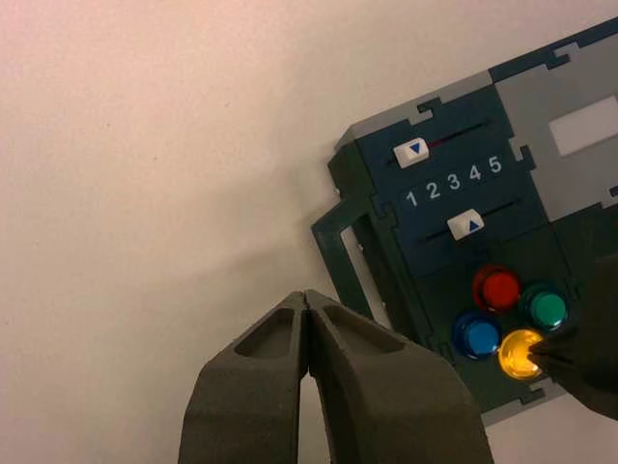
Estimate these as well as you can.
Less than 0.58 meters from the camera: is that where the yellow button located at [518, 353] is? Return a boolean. true
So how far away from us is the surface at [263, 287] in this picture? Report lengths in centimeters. roughly 35.9 centimeters
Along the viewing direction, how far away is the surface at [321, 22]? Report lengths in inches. roughly 14.3 inches
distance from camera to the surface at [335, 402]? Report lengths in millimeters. roughly 108 millimeters
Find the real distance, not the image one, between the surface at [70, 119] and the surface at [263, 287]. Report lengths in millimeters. roughly 222 millimeters
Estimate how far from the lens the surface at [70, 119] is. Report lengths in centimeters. roughly 34.7 centimeters
